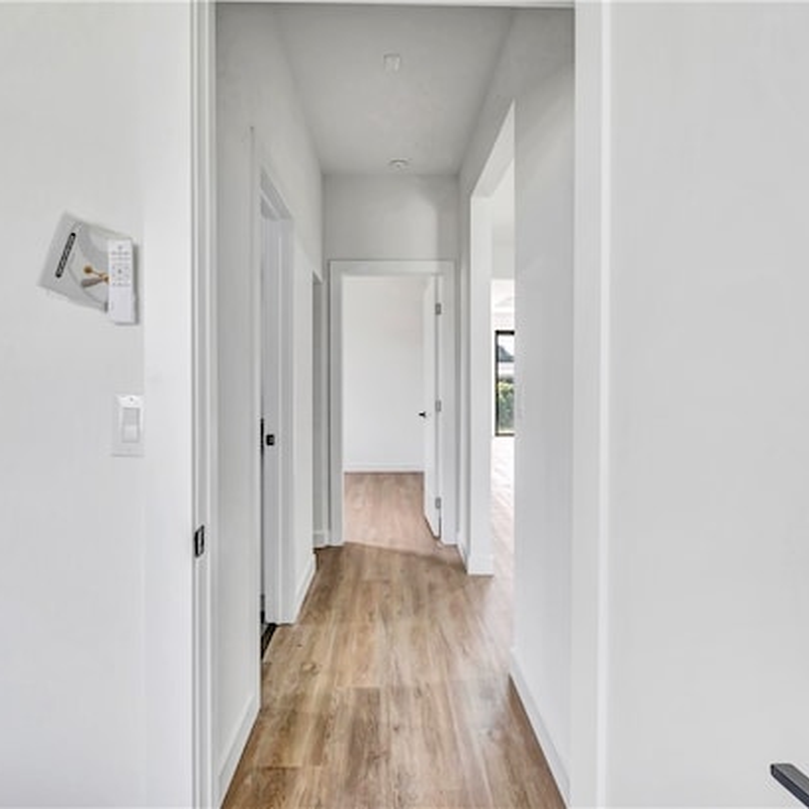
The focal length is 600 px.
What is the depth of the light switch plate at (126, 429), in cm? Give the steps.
Opposite edges: (128, 394), (128, 456)
Real span across the view ~ 12.4 cm
Span in the image = 456 - 394 = 62 px
Distance from the camera = focal length * real span / span in the image = 600 * 12.4 / 62 = 120.0 cm
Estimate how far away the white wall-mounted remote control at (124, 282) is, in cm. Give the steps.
Opposite edges: (122, 239), (123, 324)
Real span across the view ~ 16.8 cm
Span in the image = sqrt((123 - 122)**2 + (324 - 239)**2) = 85 px
Distance from the camera = focal length * real span / span in the image = 600 * 16.8 / 85 = 118.6 cm
